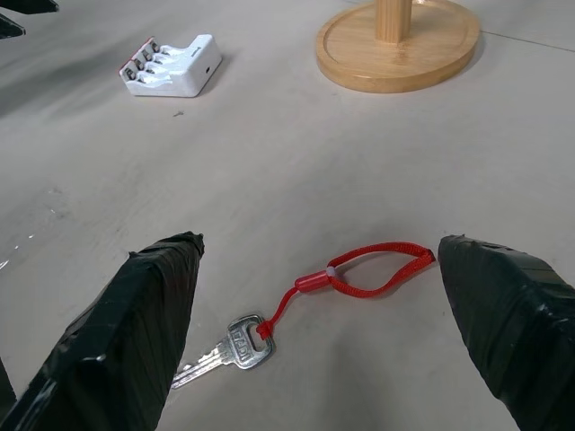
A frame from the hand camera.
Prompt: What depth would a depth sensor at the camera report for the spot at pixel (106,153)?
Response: The camera is 275 mm from the spot at pixel (106,153).

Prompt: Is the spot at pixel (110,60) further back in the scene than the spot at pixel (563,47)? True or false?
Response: true

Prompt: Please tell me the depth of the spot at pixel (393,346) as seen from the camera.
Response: The spot at pixel (393,346) sits about 150 mm away.

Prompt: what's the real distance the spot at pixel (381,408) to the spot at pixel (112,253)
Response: I get 170 mm.

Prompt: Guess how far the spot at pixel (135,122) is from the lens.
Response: Around 293 mm.

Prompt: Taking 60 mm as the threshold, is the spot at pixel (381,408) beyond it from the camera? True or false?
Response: true

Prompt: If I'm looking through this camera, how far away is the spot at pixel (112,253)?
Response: Roughly 215 mm from the viewpoint.

